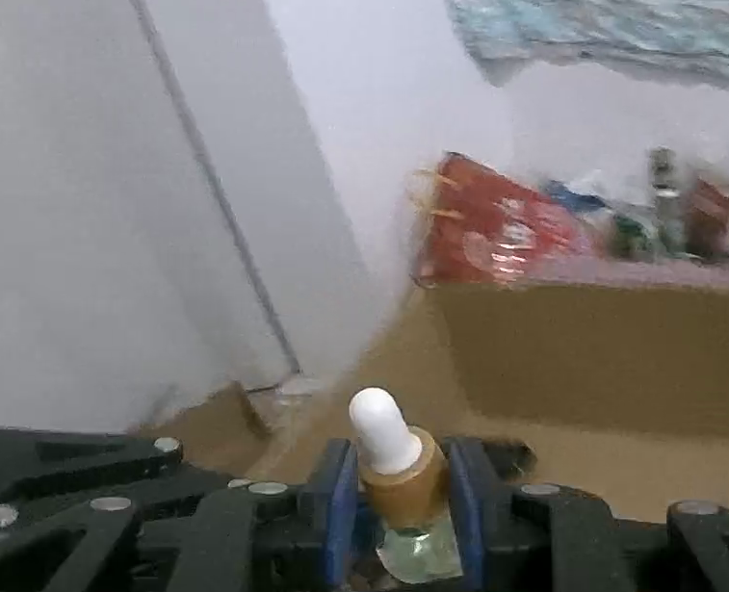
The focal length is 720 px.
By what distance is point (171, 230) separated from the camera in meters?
1.356

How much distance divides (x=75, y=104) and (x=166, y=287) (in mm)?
398

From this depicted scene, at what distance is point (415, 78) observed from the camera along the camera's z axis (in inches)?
53.38

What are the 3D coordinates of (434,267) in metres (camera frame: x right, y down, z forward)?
(0.118, -0.049, 1.208)

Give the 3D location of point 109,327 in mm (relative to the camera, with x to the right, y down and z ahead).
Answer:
(-477, 59, 1283)

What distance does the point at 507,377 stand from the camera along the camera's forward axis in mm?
476

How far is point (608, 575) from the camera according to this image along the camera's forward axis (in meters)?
0.072

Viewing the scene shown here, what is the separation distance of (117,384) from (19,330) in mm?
237

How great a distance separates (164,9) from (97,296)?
1.748 ft

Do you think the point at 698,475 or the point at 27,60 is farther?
the point at 27,60

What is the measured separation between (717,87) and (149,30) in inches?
44.10

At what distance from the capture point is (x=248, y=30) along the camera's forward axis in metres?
1.098

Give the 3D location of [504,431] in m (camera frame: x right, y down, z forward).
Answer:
(0.097, 0.095, 0.491)

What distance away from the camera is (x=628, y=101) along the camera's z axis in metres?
1.422

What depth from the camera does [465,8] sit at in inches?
57.18

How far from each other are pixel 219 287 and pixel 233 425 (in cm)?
29.2

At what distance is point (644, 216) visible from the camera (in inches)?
55.34

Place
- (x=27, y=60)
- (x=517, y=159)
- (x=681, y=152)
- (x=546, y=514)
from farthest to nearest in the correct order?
1. (x=517, y=159)
2. (x=681, y=152)
3. (x=27, y=60)
4. (x=546, y=514)

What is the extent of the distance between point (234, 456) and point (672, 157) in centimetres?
106.7

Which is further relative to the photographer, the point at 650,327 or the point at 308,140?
the point at 308,140

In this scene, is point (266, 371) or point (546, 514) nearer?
point (546, 514)

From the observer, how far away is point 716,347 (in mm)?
371

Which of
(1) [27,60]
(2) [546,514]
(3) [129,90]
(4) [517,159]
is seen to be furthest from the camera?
(4) [517,159]
